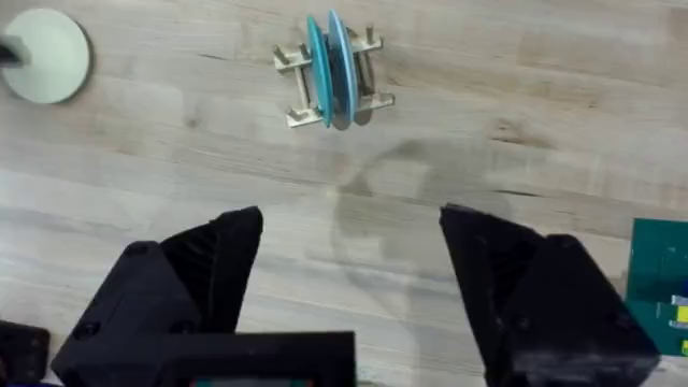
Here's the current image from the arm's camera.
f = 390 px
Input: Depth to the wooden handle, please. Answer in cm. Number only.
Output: no wooden handle in this image
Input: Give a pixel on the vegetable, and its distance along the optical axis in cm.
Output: can't see any vegetable
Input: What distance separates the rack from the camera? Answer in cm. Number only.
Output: 45.9
